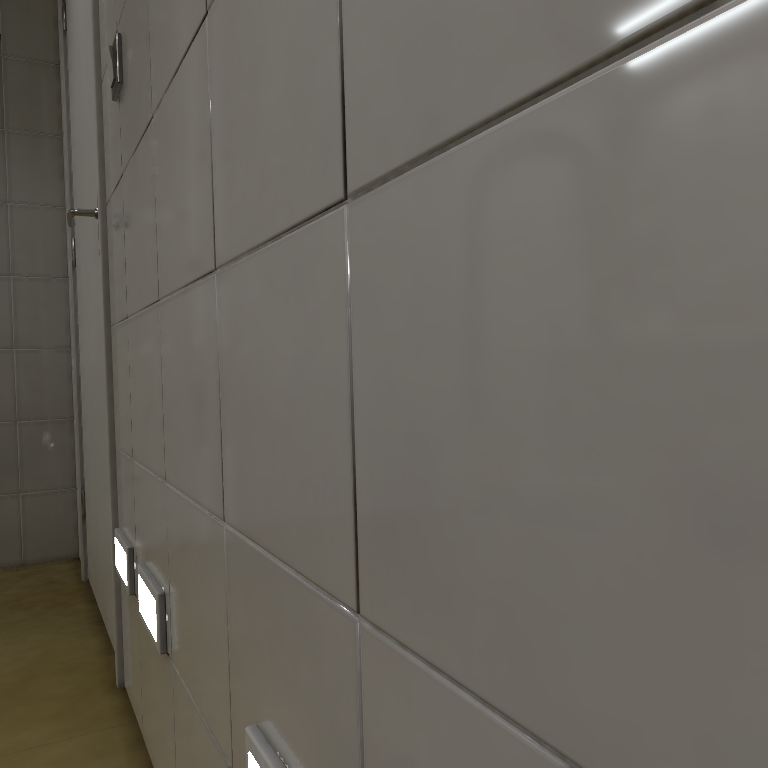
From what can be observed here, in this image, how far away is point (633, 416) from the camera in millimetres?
223

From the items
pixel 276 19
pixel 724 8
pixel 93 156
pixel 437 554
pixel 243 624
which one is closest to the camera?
pixel 724 8

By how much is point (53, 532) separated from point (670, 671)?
2.59m

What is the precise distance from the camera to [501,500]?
0.937ft

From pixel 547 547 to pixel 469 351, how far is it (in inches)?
3.58

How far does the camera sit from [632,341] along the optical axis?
222 millimetres

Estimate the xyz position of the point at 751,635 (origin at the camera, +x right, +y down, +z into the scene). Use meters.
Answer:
(0.103, 0.070, 0.189)

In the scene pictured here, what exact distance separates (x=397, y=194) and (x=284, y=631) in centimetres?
35.4

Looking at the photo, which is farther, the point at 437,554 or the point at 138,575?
the point at 138,575

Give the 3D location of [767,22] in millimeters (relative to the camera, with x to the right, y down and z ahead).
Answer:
(101, -96, 179)

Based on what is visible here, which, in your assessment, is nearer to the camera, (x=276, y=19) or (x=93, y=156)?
(x=276, y=19)

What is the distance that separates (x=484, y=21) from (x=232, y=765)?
70.2cm

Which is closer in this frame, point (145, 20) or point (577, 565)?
point (577, 565)

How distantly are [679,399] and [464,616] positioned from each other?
0.514 feet

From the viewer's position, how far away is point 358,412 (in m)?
0.40

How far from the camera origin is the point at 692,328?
20.2 centimetres

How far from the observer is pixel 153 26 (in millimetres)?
902

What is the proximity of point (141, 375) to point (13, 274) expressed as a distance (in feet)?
5.22

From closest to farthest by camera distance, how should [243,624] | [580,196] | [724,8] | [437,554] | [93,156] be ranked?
[724,8] → [580,196] → [437,554] → [243,624] → [93,156]

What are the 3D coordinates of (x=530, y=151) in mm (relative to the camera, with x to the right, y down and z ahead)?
(57, -90, 262)

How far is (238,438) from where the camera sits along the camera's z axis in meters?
0.62

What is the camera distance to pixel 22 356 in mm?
2371

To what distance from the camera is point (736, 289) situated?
0.19m
